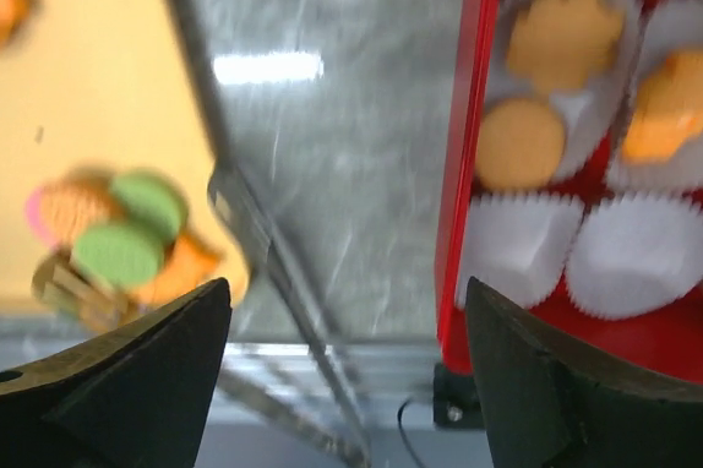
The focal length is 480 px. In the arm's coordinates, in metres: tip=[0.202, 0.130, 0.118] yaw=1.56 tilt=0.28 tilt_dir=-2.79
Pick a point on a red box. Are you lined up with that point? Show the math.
Red box: pixel (677, 342)
Going straight down, the gripper lands at: (376, 141)
Error right in the image ≈ 0.163 m
Error up in the image ≈ -0.092 m
Image right, in the arm's axes = (cos(yaw), sin(yaw)) = (cos(1.56), sin(1.56)) = (0.011, 1.000)
Image up, in the arm's axes = (-sin(yaw), cos(yaw)) = (-1.000, 0.011)
Move = error right × image right + error up × image up = 0.163 × (0.011, 1.000) + (-0.092) × (-1.000, 0.011) = (0.094, 0.162) m
Target = tip + move = (0.202, 0.130) + (0.094, 0.162) = (0.296, 0.292) m
Distance to move = √(0.094² + 0.162²) = 0.187 m
Lined up (within 0.02 m)? 0.187 ≥ 0.02, so no
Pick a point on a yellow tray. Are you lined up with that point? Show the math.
Yellow tray: pixel (87, 88)
Going straight down, the gripper lands at: (376, 141)
Error right in the image ≈ -0.141 m
Error up in the image ≈ 0.025 m
Image right, in the arm's axes = (cos(yaw), sin(yaw)) = (cos(1.56), sin(1.56)) = (0.011, 1.000)
Image up, in the arm's axes = (-sin(yaw), cos(yaw)) = (-1.000, 0.011)
Move = error right × image right + error up × image up = -0.141 × (0.011, 1.000) + 0.025 × (-1.000, 0.011) = (-0.027, -0.141) m
Target = tip + move = (0.202, 0.130) + (-0.027, -0.141) = (0.175, -0.011) m
Distance to move = √((-0.027)² + (-0.141)²) = 0.144 m
Lined up (within 0.02 m)? 0.144 ≥ 0.02, so no
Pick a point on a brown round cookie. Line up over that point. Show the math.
Brown round cookie: pixel (519, 150)
Going straight down, the gripper lands at: (376, 141)
Error right in the image ≈ 0.066 m
Error up in the image ≈ 0.007 m
Image right, in the arm's axes = (cos(yaw), sin(yaw)) = (cos(1.56), sin(1.56)) = (0.011, 1.000)
Image up, in the arm's axes = (-sin(yaw), cos(yaw)) = (-1.000, 0.011)
Move = error right × image right + error up × image up = 0.066 × (0.011, 1.000) + 0.007 × (-1.000, 0.011) = (-0.006, 0.066) m
Target = tip + move = (0.202, 0.130) + (-0.006, 0.066) = (0.196, 0.196) m
Distance to move = √((-0.006)² + 0.066²) = 0.066 m
Lined up before moving (within 0.02 m)? 0.066 ≥ 0.02, so no
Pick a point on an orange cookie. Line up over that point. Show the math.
Orange cookie: pixel (566, 36)
Going straight down, the gripper lands at: (376, 141)
Error right in the image ≈ 0.074 m
Error up in the image ≈ 0.056 m
Image right, in the arm's axes = (cos(yaw), sin(yaw)) = (cos(1.56), sin(1.56)) = (0.011, 1.000)
Image up, in the arm's axes = (-sin(yaw), cos(yaw)) = (-1.000, 0.011)
Move = error right × image right + error up × image up = 0.074 × (0.011, 1.000) + 0.056 × (-1.000, 0.011) = (-0.055, 0.075) m
Target = tip + move = (0.202, 0.130) + (-0.055, 0.075) = (0.147, 0.205) m
Distance to move = √((-0.055)² + 0.075²) = 0.093 m
Lined up before moving (within 0.02 m)? 0.093 ≥ 0.02, so no
